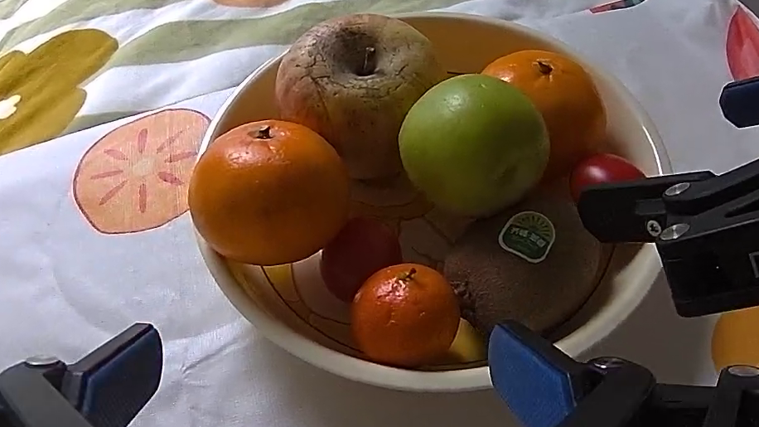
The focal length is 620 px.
Prompt: Does the orange at (268, 187) measure less than 83 mm from side to side? Write 1 for yes and 0 for no.
Response: 1

Prompt: Estimate, in the real 3D scene, the distance from the orange at (268, 187) to the green apple at (471, 138).
Response: 70 mm

Prompt: Report the depth value at the orange at (268, 187).
Response: 207 mm

Prompt: Does the green apple at (471, 138) measure less than 25 mm from side to side? Write 1 for yes and 0 for no.
Response: 0

Prompt: Estimate the camera's range to the green apple at (471, 138).
Response: 202 mm

